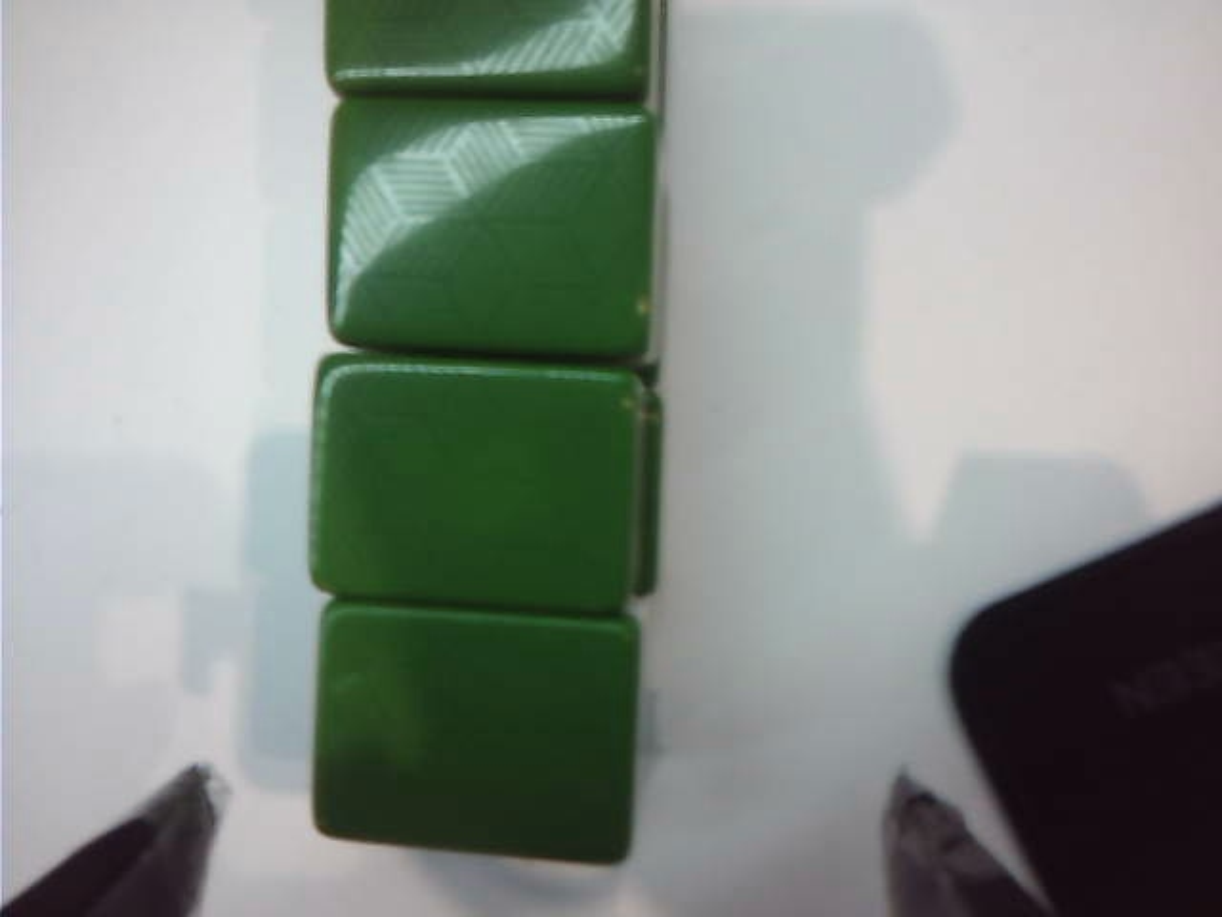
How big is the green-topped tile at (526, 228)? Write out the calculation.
Real size ~ 4.2 cm
Edge pixels: (331, 224), (652, 231)
Size in pixels = sqrt((652 - 331)**2 + (231 - 224)**2) = 321 px
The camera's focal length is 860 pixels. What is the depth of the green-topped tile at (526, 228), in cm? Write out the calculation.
Depth = focal length * real size / size in pixels = 860 * 4.2 / 321 = 11.3 cm
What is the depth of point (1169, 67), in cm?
14.9
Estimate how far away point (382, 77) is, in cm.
11.4
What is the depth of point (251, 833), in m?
0.163
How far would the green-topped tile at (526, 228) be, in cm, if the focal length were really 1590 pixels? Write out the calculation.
Depth = focal length * real size / size in pixels = 1590 * 4.2 / 321 = 20.8 cm
